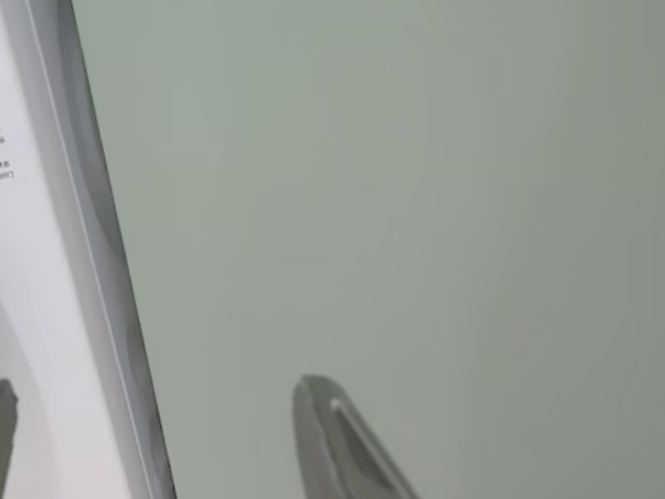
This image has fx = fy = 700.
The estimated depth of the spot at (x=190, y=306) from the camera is 18.5 in.
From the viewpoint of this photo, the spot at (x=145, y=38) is 16.0 in away.
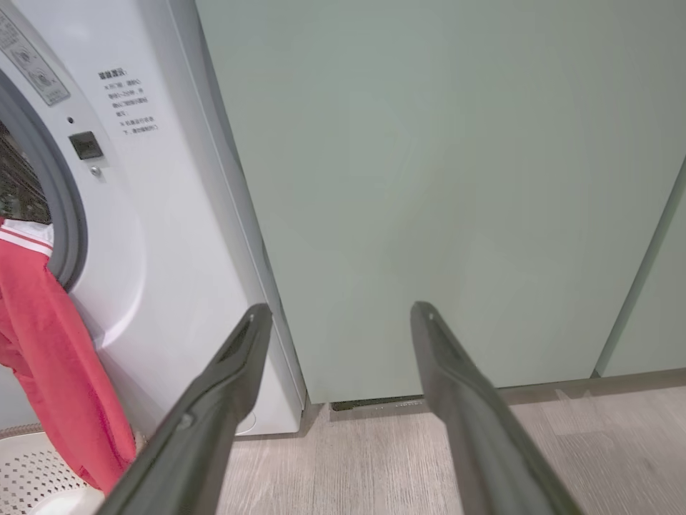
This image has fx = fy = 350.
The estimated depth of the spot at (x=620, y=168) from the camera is 13.4 in.
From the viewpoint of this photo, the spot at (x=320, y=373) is 19.2 in away.
